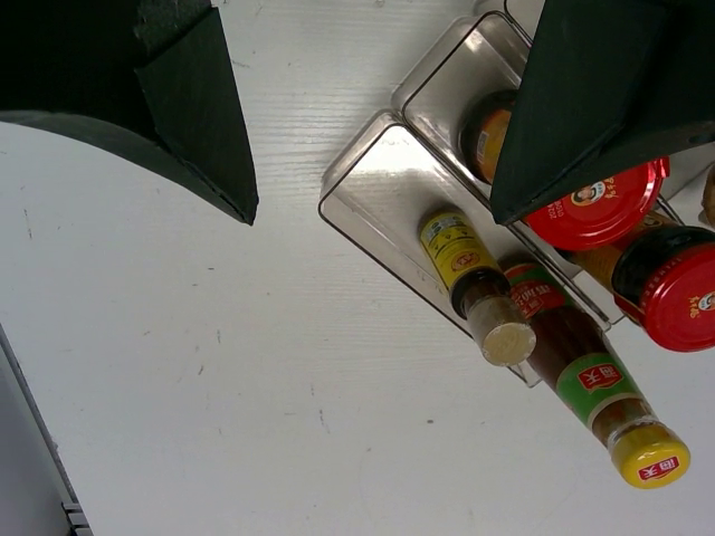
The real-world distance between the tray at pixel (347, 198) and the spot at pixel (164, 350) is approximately 0.220 metres.
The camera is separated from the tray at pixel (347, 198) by 0.342 metres.
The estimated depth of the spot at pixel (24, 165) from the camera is 0.319 metres.
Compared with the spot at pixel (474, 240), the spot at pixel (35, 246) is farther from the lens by 0.058 metres.
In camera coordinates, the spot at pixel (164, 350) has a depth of 0.398 metres.
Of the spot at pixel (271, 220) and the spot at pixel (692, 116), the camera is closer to the spot at pixel (692, 116).
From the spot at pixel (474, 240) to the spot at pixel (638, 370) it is 0.275 metres.
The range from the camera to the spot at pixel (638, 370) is 0.430 metres.
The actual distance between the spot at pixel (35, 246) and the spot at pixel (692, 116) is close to 0.420 metres.
